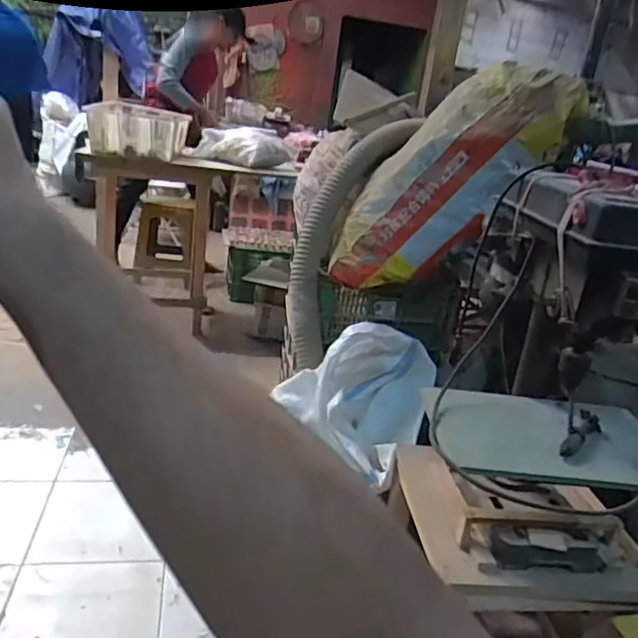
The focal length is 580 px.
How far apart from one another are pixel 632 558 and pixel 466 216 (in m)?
0.794

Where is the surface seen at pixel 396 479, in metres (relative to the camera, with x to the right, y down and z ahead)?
(0.162, 0.335, 1.214)

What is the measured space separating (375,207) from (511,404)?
25.07 inches

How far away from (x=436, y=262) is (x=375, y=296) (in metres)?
0.196

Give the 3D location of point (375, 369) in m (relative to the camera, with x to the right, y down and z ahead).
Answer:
(0.140, 0.123, 1.424)

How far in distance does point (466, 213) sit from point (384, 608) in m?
1.289

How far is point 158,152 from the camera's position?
2388 millimetres

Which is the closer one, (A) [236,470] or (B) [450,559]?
(A) [236,470]

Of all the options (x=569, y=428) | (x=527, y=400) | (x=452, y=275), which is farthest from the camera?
(x=452, y=275)

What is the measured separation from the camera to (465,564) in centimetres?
92.2

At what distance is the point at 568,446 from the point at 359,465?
462 millimetres

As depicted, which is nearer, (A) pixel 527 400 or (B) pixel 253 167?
(A) pixel 527 400

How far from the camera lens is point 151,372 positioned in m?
0.232

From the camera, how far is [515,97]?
1282mm

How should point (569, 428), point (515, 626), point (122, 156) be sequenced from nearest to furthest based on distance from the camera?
point (569, 428)
point (515, 626)
point (122, 156)

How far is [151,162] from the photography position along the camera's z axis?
243.7cm

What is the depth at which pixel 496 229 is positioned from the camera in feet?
3.440

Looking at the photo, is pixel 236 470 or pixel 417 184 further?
pixel 417 184

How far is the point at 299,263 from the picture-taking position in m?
1.526

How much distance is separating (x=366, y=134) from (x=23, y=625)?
1.400 meters

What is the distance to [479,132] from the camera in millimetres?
1293

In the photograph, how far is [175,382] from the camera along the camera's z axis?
0.227 m

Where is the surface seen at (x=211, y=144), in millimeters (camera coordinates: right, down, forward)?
(-488, -791, 2635)
